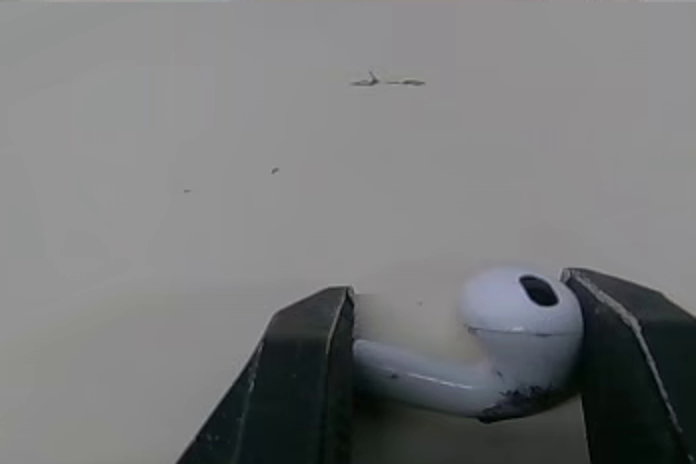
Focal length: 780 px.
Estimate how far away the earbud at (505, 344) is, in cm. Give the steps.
Actual span ~ 2.4 cm
Opposite edges: (396, 399), (578, 308)
Apparent span = sqrt((578 - 396)**2 + (399 - 308)**2) = 203 px
Depth = focal length * actual span / apparent span = 780 * 2.4 / 203 = 9.2 cm
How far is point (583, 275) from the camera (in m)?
0.097
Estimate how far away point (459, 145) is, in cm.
12.0
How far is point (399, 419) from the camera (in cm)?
9.2
